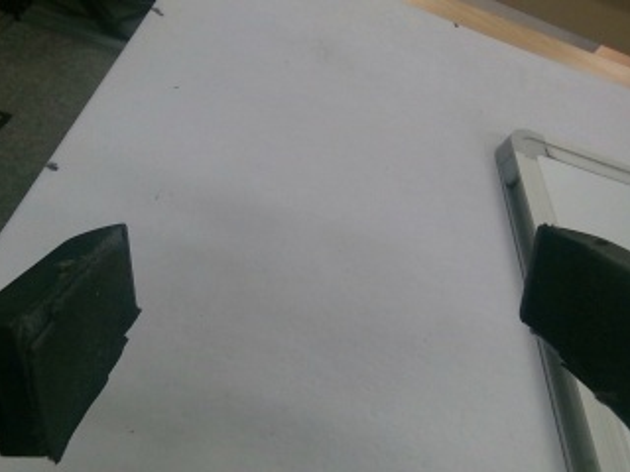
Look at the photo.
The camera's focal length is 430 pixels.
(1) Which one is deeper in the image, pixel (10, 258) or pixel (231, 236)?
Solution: pixel (231, 236)
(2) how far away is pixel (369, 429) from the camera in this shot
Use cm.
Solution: approximately 14.2 centimeters
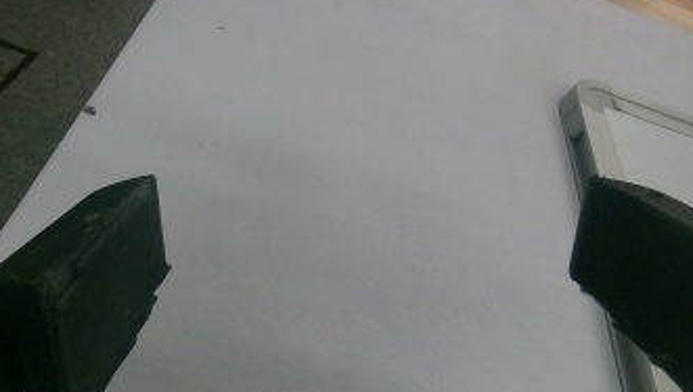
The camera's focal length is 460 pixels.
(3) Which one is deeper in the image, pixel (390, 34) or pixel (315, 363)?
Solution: pixel (390, 34)
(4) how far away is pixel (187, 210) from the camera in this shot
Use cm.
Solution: approximately 14.8 centimeters
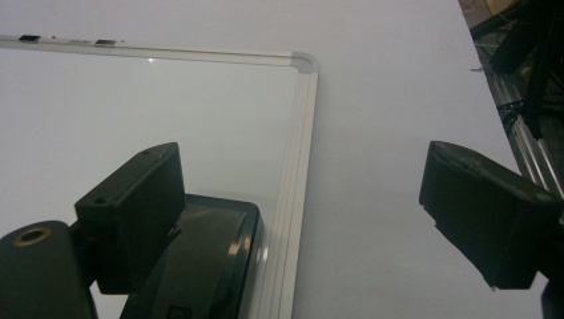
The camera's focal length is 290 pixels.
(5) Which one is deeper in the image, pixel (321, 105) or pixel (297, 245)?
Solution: pixel (321, 105)
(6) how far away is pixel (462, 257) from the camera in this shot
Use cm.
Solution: approximately 16.7 centimeters
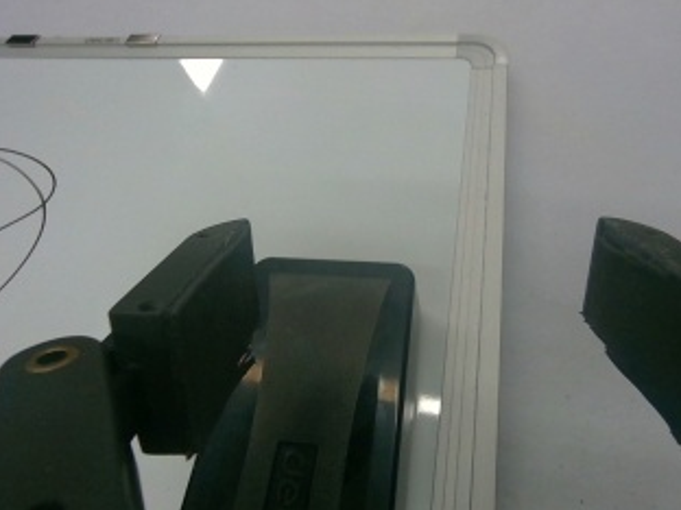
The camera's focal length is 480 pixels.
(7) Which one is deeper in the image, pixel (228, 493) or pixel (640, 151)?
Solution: pixel (640, 151)
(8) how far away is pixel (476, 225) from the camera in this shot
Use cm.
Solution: approximately 17.6 centimeters
